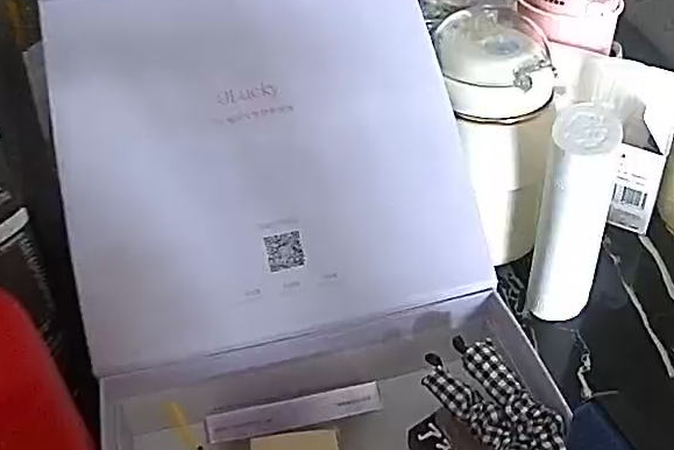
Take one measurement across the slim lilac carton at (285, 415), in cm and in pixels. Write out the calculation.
Real span: about 9.1 cm
Endpoints: (201, 433), (380, 397)
Span in the image = sqrt((380 - 201)^2 + (433 - 397)^2) = 183 px
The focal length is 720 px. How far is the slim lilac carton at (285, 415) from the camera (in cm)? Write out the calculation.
Depth = focal length * real span / span in the image = 720 * 9.1 / 183 = 35.8 cm
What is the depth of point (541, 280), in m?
0.418
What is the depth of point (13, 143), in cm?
34.1
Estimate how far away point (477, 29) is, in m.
0.407
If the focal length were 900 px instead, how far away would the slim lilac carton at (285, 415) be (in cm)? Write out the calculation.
Depth = focal length * real span / span in the image = 900 * 9.1 / 183 = 44.8 cm
